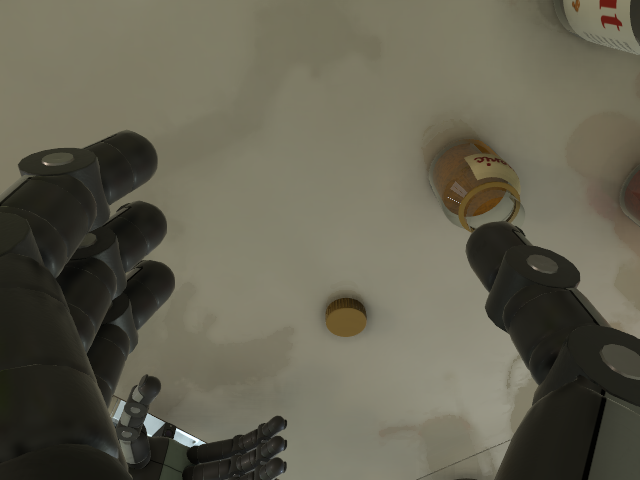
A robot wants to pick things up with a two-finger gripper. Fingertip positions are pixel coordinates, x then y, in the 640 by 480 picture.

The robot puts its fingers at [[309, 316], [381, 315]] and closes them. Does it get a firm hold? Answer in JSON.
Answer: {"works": true}

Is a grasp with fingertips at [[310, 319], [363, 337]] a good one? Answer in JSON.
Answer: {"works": false, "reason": "slips"}

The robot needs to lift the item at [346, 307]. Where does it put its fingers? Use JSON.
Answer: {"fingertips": [[314, 316], [377, 311]]}

